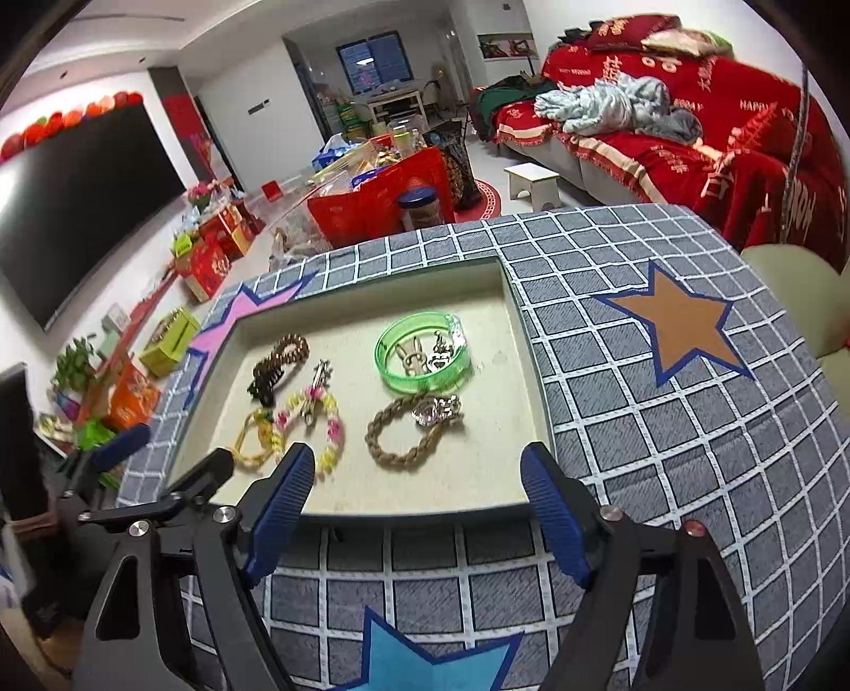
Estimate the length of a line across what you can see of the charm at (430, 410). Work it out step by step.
True span ≈ 3.4 cm
Edge pixels: (412, 415), (461, 404)
Span in the image = √((461 - 412)² + (415 - 404)²) = 50 px
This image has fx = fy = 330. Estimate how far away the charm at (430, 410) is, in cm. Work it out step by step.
Depth = focal length · true span / span in the image = 330 · 3.4 / 50 = 22.4 cm
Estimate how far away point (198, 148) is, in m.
2.293
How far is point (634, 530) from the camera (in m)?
0.062
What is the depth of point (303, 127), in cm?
341.9
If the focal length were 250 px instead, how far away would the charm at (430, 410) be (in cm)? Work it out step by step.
Depth = focal length · true span / span in the image = 250 · 3.4 / 50 = 17.0 cm
